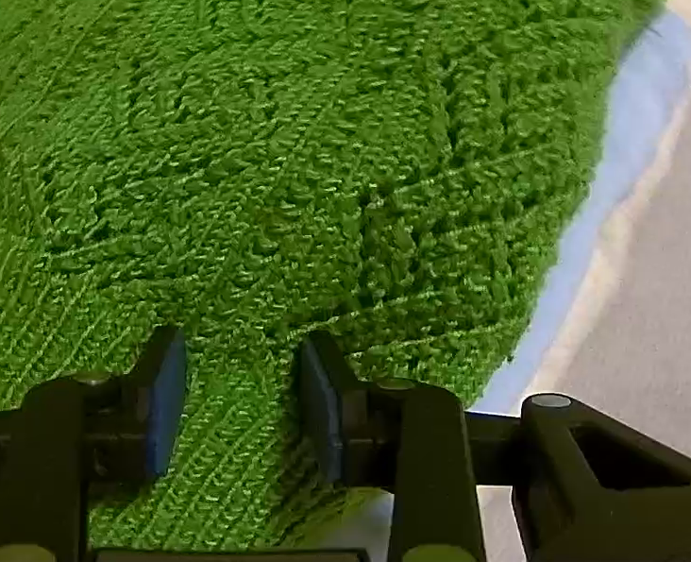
Looking through the camera, point (435, 505) is about 7.4 cm away.
Point (359, 417) sits 10.6 cm from the camera.
Along the optical axis, point (295, 459) is offset behind point (421, 442) by 5.2 cm.
Point (486, 312) appears at a camera distance of 14.3 cm.
The distance between the lens and point (274, 154) is 15.6 cm.
Measured point to point, point (206, 127) and point (295, 459) are 7.8 cm apart.
The distance from the camera to point (206, 127) is 15.9 cm.
The direct distance between point (435, 505) and point (486, 312) works out to 7.4 cm.
